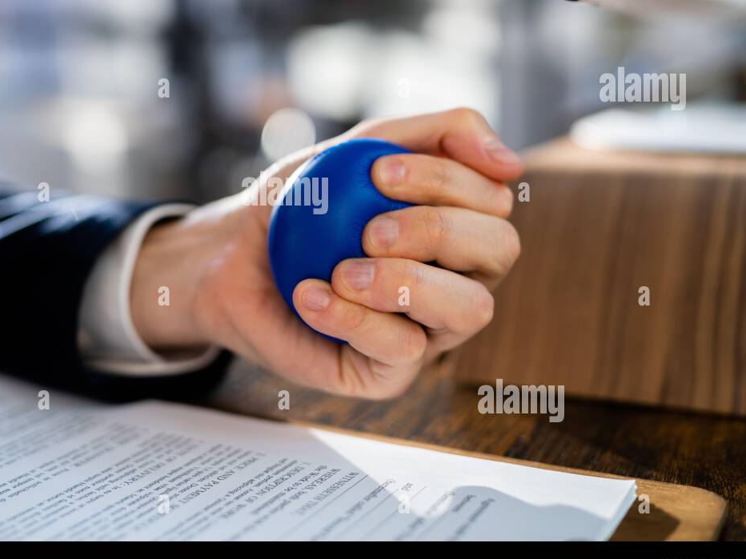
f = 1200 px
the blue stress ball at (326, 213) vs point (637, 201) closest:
The blue stress ball at (326, 213).
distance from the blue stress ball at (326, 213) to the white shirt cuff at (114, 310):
114 millimetres.
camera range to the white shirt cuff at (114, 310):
447 millimetres.
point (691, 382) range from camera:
422 millimetres.
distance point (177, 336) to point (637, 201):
184 millimetres.
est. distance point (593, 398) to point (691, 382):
35 millimetres.
